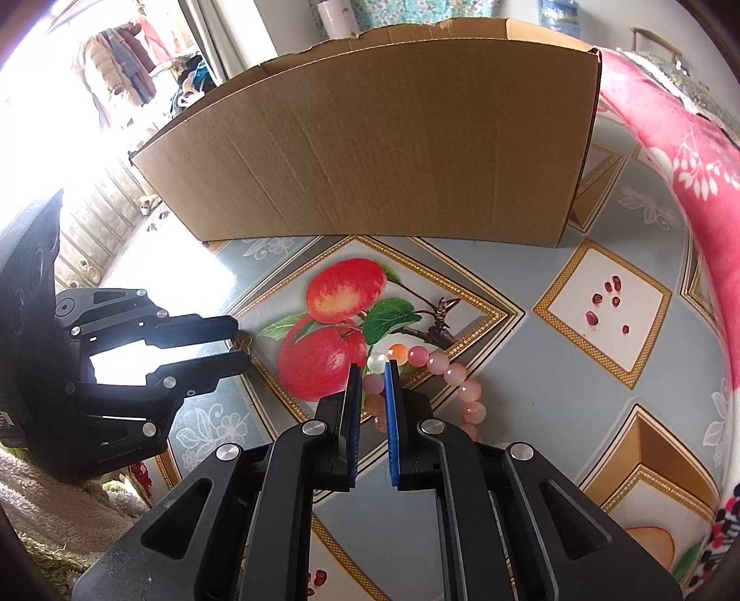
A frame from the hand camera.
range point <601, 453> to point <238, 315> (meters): 0.218
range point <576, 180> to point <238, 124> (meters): 0.165
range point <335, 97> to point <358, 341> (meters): 0.115
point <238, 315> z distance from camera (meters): 0.172
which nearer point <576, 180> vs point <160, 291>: point <576, 180>
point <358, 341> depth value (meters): 0.142
